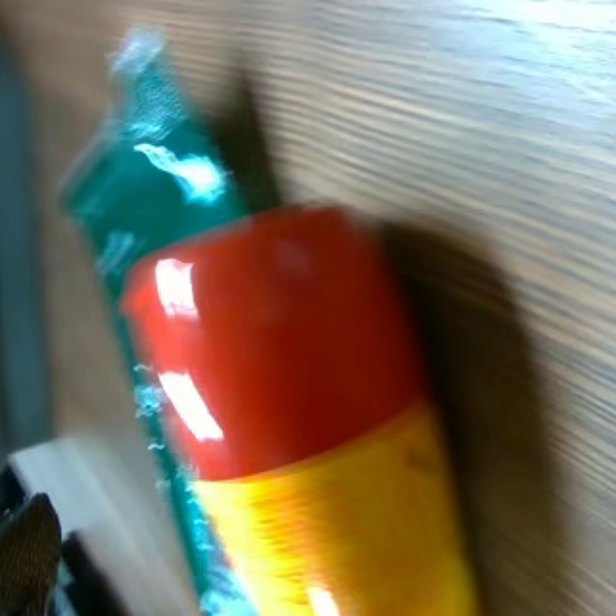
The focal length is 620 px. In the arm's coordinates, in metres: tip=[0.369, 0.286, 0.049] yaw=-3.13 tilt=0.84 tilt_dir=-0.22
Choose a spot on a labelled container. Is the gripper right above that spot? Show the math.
Labelled container: pixel (260, 306)
Where the gripper would land: (560, 421)
Gap right in the image ≈ -0.039 m
Gap up in the image ≈ 0.026 m
Image right, in the arm's axes = (cos(yaw), sin(yaw)) = (cos(-3.13), sin(-3.13)) = (-1.000, -0.012)
Image up, in the arm's axes = (-sin(yaw), cos(yaw)) = (0.012, -1.000)
Move = gap right × image right + gap up × image up = -0.039 × (-1.000, -0.012) + 0.026 × (0.012, -1.000) = (0.039, -0.026) m
New position = tip + move = (0.369, 0.286) + (0.039, -0.026) = (0.408, 0.260) m
Distance to move = √(0.039² + (-0.026)²) = 0.047 m
Lined up (within 0.02 m)? 0.047 ≥ 0.02, so no
